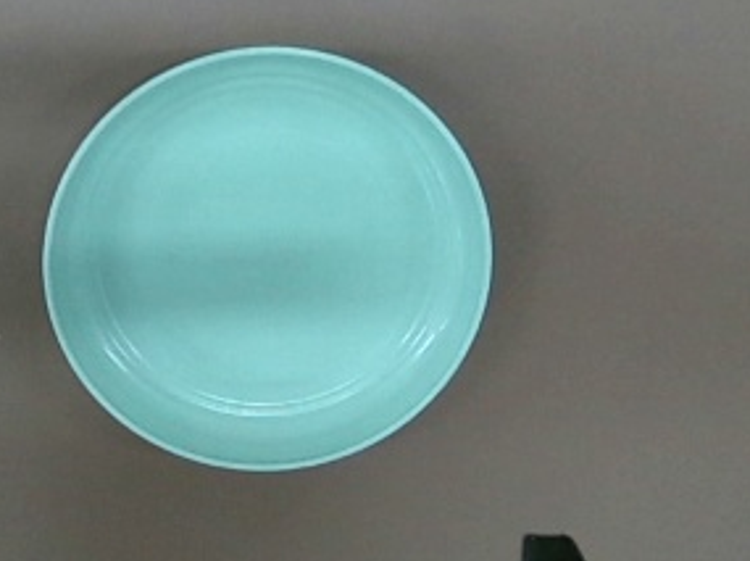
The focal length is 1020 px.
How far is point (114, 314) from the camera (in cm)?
46.8
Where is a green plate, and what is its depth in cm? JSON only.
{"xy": [269, 225], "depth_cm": 47.0}
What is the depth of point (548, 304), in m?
0.494
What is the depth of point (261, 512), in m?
0.510
